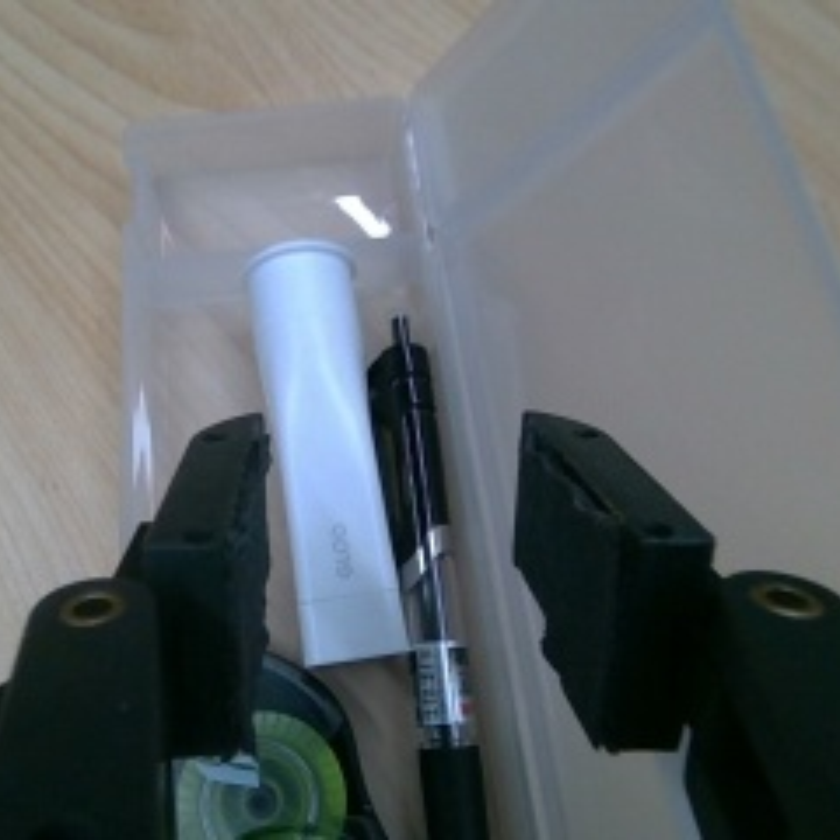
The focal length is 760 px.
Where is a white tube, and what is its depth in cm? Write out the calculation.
Position in the image: (299, 274)
Opposite edges: (294, 241), (356, 660)
Size in the image = sqrt((356 - 294)^2 + (660 - 241)^2) = 424 px
Physical size ≈ 9.0 cm
Depth = focal length * physical size / size in the image = 760 * 9.0 / 424 = 16.1 cm
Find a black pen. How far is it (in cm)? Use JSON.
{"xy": [400, 390], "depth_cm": 17.3}
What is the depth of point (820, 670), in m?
0.060
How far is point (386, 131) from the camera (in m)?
0.211
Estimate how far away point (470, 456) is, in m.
0.175
